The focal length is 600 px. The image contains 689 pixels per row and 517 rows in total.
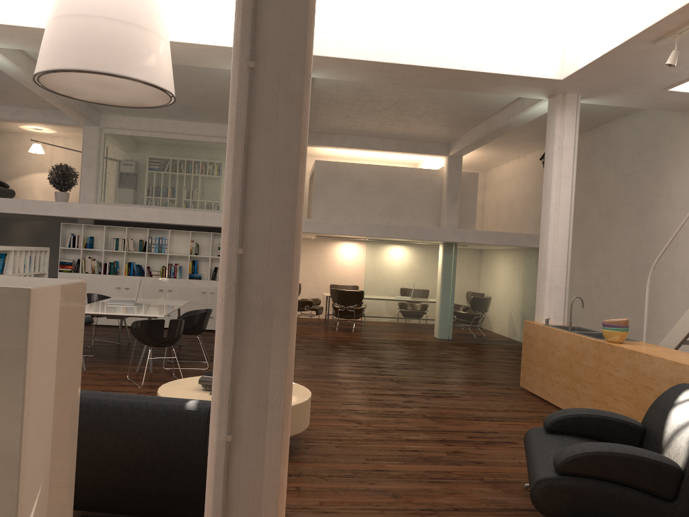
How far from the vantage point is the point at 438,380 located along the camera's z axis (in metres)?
10.5

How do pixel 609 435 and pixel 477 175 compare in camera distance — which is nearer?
pixel 609 435

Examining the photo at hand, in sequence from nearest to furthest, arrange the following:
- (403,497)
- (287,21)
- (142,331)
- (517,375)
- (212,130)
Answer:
(287,21), (403,497), (142,331), (517,375), (212,130)

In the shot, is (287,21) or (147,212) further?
(147,212)

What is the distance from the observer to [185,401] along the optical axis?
144 inches

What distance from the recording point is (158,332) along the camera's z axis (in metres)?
8.75

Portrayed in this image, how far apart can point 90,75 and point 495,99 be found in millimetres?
8155

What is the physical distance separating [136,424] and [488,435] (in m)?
4.93

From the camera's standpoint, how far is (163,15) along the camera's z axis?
6.17 meters

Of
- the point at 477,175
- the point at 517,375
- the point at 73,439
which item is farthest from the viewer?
the point at 477,175

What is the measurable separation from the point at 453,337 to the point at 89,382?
963cm

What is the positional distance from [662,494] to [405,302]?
11.5m

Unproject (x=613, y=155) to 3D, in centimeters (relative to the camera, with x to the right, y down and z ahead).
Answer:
(570, -218, 1266)

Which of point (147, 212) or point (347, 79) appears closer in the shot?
point (347, 79)

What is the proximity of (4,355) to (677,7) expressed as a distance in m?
7.28

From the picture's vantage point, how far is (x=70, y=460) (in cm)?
228

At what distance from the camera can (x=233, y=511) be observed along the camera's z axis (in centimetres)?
306

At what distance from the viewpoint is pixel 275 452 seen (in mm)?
3083

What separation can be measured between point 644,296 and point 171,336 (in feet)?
28.3

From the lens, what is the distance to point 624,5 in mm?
7544

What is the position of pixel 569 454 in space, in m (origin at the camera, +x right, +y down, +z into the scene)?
(1.63, 1.42, 4.32)

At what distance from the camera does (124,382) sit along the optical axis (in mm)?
8961

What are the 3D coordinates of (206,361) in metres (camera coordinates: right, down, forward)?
(-2.38, 1.77, 10.28)
